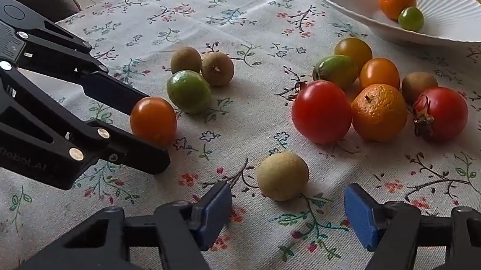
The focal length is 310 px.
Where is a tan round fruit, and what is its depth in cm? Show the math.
Position in the image: (281, 174)
Edges: (256, 181), (308, 171)
Size in the image = √((308 - 256)² + (181 - 171)²) = 53 px
Actual size ≈ 2.7 cm
Distance from the camera = focal length · actual size / size in the image = 310 · 2.7 / 53 = 15.8 cm
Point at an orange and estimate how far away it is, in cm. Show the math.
Position in the image: (379, 108)
Edges: (377, 84), (381, 141)
Size in the image = √((381 - 377)² + (141 - 84)²) = 57 px
Actual size ≈ 3.5 cm
Distance from the camera = focal length · actual size / size in the image = 310 · 3.5 / 57 = 19.0 cm
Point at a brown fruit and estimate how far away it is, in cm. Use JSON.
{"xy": [185, 57], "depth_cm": 22.2}
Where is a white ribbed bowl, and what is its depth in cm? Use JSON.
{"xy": [456, 19], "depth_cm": 30.5}
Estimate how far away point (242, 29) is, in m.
0.298
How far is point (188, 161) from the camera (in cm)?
17.8
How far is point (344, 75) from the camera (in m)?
0.221
